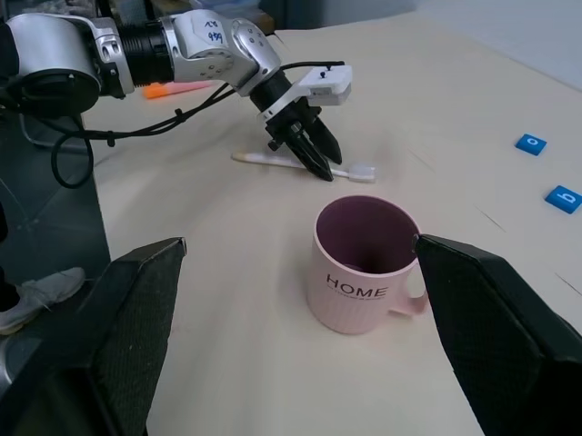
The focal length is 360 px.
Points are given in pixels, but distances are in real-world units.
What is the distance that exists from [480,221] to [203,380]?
0.341 metres

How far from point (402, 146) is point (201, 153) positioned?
0.914ft

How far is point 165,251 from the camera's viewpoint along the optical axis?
0.084 metres

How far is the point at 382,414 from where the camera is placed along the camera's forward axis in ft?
0.865

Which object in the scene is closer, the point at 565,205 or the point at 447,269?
the point at 447,269

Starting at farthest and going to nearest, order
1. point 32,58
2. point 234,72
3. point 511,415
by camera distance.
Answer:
point 234,72 > point 32,58 > point 511,415

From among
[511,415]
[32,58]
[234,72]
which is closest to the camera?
[511,415]

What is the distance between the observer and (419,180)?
45.6 cm

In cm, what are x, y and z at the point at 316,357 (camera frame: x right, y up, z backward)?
(2.6, -11.5, -29.4)

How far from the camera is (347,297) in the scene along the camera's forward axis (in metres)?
0.263

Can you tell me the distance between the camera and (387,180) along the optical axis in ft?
1.492

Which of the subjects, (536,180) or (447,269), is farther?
(536,180)

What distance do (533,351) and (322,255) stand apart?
0.636 feet

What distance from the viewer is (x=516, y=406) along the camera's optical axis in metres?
0.061

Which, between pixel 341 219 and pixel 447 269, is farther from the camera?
pixel 341 219

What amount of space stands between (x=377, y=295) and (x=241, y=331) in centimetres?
12.5

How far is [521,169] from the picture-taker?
1.577ft

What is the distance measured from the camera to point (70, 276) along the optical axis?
1.076m

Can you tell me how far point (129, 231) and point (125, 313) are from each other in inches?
13.67

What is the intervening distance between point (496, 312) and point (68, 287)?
1.225m

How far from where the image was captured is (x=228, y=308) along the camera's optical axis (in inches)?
12.74

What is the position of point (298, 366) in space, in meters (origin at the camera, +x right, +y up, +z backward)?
(0.011, -0.121, -0.289)

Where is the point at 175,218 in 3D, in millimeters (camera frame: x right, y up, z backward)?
(-122, -2, -400)
